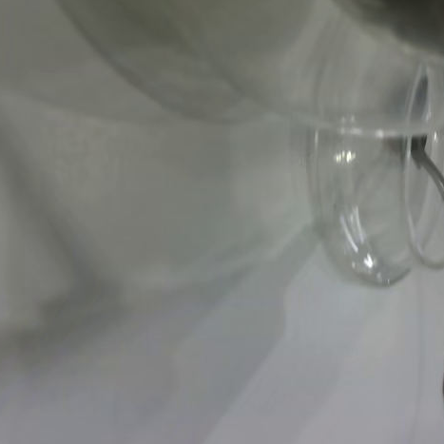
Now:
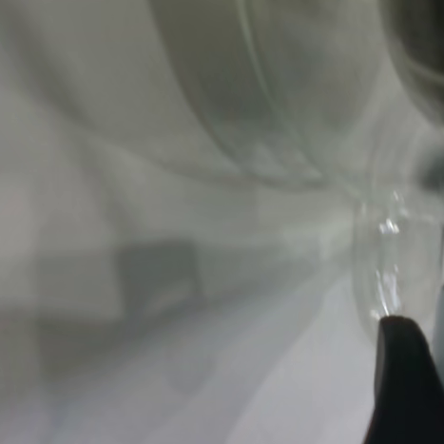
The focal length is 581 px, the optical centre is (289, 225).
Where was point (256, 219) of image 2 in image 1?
[184, 161]
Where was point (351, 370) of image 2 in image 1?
[323, 310]
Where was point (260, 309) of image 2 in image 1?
[206, 258]
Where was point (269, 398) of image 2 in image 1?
[230, 349]
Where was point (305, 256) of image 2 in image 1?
[252, 197]
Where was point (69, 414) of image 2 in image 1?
out of view
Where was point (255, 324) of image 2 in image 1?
[201, 275]
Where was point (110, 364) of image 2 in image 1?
[26, 334]
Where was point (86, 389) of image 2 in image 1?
[1, 363]
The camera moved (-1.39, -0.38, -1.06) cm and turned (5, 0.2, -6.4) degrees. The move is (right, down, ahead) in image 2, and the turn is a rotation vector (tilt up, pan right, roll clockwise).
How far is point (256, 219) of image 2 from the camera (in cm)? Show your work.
Same point in image 1: (184, 161)
Lens distortion: small
Corrected for the turn = (184, 161) rotated by (-5, -0.2, 6.4) degrees = (188, 201)
Disparity in x = 188 − 256 = -68 px
Pixels from centre = 188 − 289 = -101 px
Depth = (focal length × move right − pixels from centre × move ahead) ÷ disparity = (581 × (-1.39) − (-101) × (-1.06)) ÷ (-68) = (-807.59 − 107.06) ÷ (-68) = -914.65 ÷ (-68) = 13.5 cm
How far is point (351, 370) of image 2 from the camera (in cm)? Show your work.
Same point in image 1: (323, 310)
Lens distortion: small
Corrected for the turn = (323, 310) rotated by (-5, -0.2, 6.4) degrees = (309, 366)
Disparity in x = 309 − 351 = -42 px
Pixels from centre = 309 − 289 = 20 px
Depth = (focal length × move right − pixels from centre × move ahead) ÷ disparity = (581 × (-1.39) − 20 × (-1.06)) ÷ (-42) = (-807.59 − (-21.2)) ÷ (-42) = -786.39 ÷ (-42) = 18.7 cm
